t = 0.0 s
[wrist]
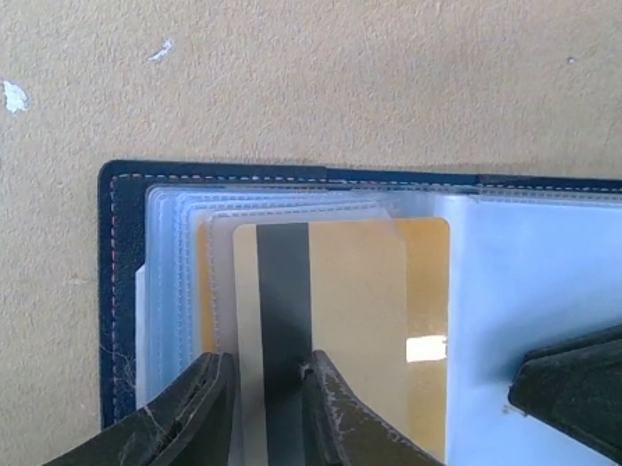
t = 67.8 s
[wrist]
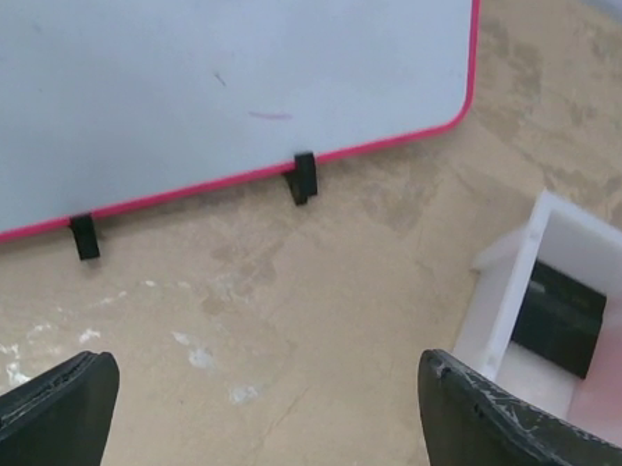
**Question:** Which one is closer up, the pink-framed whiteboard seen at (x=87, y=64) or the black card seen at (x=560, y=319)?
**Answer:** Between the pink-framed whiteboard seen at (x=87, y=64) and the black card seen at (x=560, y=319), the one that comes first in depth is the pink-framed whiteboard.

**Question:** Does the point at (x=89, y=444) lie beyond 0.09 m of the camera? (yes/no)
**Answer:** Yes.

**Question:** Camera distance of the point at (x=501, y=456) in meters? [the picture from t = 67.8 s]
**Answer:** The estimated depth of the point at (x=501, y=456) from the camera is 0.091 m.

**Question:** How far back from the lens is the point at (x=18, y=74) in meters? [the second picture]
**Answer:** The distance between the lens and the point at (x=18, y=74) is 0.324 m.

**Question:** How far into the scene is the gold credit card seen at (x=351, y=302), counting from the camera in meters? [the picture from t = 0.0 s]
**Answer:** The distance between the lens and the gold credit card seen at (x=351, y=302) is 0.153 m.

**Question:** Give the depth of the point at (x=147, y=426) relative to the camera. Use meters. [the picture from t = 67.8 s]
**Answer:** Measured from the camera, the point at (x=147, y=426) is 0.370 m away.

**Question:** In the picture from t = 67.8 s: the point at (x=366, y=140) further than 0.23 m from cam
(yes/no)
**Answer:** Yes.

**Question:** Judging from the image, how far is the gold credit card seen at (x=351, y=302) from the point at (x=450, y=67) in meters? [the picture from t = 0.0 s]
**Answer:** The segment joining the gold credit card seen at (x=351, y=302) and the point at (x=450, y=67) has a length of 0.072 m.

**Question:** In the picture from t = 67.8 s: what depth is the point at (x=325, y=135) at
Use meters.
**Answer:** The point at (x=325, y=135) is at a depth of 0.412 m.

